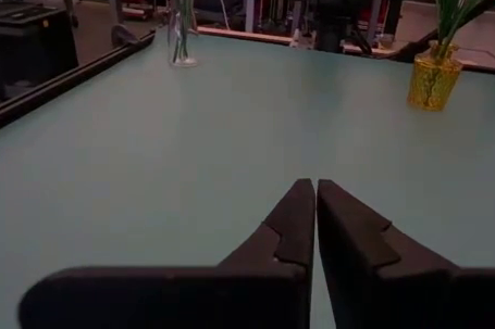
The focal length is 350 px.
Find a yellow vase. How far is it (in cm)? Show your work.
Pixel: (434, 73)
Edges: (413, 72), (456, 80)
Apparent span = √((456 - 413)² + (80 - 72)²) = 44 px
True span ≈ 6.4 cm
Distance = focal length · true span / apparent span = 350 · 6.4 / 44 = 50.9 cm
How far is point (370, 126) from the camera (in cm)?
48.8
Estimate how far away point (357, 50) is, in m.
0.752
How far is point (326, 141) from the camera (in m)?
0.440
